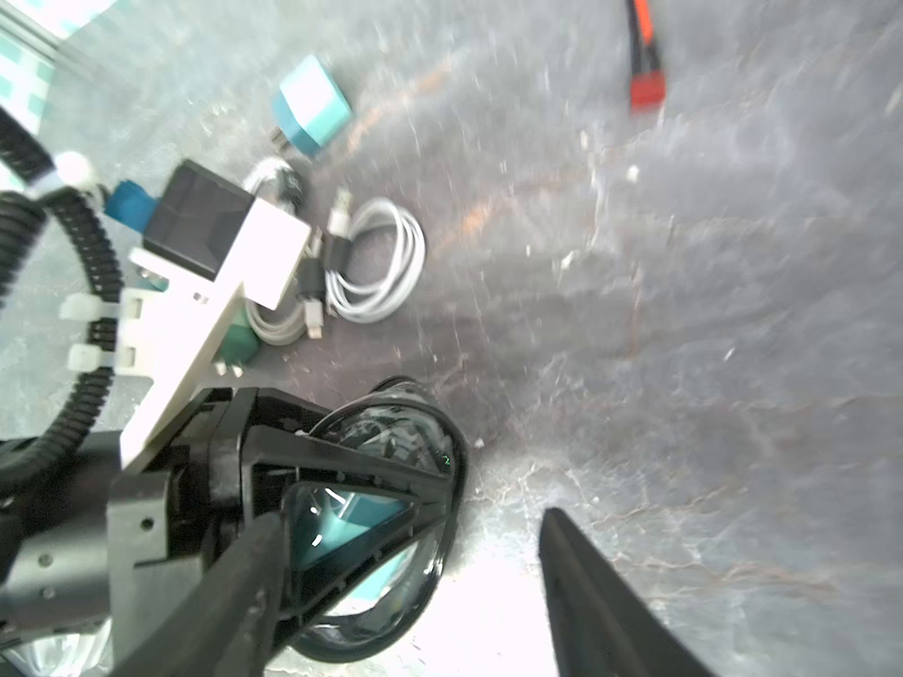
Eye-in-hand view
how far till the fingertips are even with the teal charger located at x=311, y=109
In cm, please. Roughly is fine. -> 22 centimetres.
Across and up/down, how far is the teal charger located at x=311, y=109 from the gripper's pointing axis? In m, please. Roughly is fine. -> You'd move 0.07 metres to the left and 0.10 metres up.
